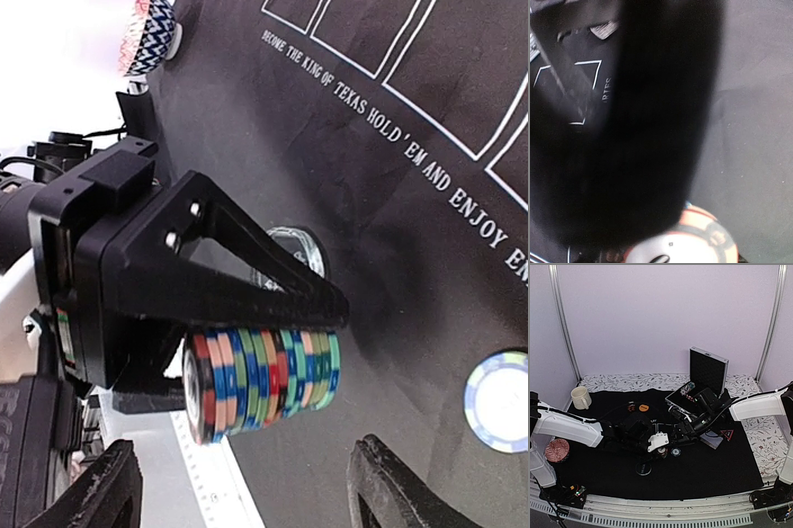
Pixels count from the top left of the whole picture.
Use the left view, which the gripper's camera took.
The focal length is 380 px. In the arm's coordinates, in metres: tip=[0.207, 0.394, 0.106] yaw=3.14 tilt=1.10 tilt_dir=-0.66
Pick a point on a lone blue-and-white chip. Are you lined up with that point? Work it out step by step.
Lone blue-and-white chip: pixel (511, 401)
Spot straight below the gripper: (244, 457)
Offset right in the image ≈ 0.037 m
Offset up in the image ≈ 0.000 m
Image right, in the arm's axes = (cos(yaw), sin(yaw)) = (cos(3.14), sin(3.14)) = (-1.000, 0.002)
Image up, in the arm's axes = (-sin(yaw), cos(yaw)) = (-0.002, -1.000)
Move = offset right × image right + offset up × image up = 0.037 × (-1.000, 0.002) + 0.000 × (-0.002, -1.000) = (-0.037, 0.000) m
New position = tip + move = (0.207, 0.394) + (-0.037, 0.000) = (0.170, 0.394) m
Distance to move = √((-0.037)² + 0.000²) = 0.037 m
Lined up (within 0.02 m)? 0.037 ≥ 0.02, so no
